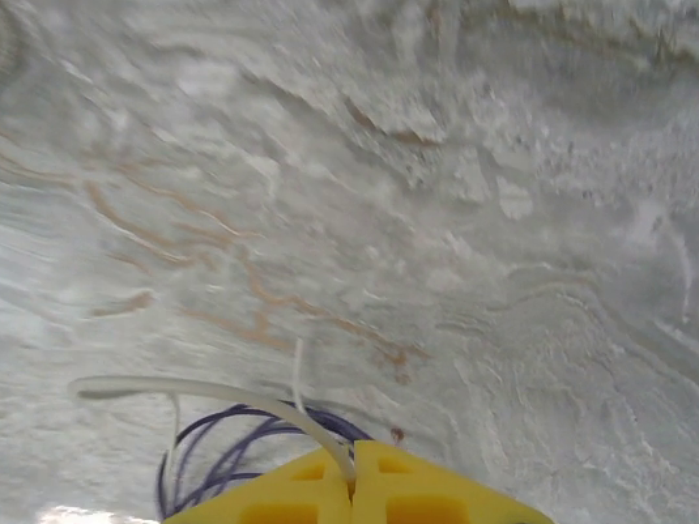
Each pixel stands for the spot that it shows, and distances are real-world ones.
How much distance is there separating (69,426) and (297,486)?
0.150 meters

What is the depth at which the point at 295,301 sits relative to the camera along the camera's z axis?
0.185 metres

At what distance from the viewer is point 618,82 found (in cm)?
18.6

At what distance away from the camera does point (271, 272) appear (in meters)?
0.187

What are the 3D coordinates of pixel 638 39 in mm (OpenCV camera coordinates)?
(105, -81, 188)

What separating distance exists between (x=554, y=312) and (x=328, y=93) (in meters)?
0.115

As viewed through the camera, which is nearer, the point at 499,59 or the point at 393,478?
the point at 393,478

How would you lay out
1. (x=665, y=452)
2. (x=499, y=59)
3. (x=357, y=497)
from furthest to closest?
(x=499, y=59)
(x=665, y=452)
(x=357, y=497)

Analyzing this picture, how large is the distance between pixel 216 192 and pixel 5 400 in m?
0.112

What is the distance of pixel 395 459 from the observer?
0.270 ft

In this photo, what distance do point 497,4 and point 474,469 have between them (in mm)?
170

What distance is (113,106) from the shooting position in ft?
0.652

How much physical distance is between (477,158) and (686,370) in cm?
10.3

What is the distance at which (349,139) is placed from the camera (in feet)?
0.626

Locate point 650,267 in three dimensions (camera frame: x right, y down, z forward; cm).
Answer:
(10.5, 0.2, 17.8)

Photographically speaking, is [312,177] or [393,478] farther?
[312,177]

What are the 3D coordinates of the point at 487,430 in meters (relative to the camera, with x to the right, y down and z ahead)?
(0.048, 0.059, 0.175)

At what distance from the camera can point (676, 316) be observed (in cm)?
17.5

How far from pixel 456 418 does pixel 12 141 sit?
0.200 metres

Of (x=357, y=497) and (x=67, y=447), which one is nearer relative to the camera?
(x=357, y=497)

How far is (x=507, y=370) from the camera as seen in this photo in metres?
0.177

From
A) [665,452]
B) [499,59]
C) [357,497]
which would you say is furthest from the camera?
[499,59]

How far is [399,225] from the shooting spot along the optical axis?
0.610 ft
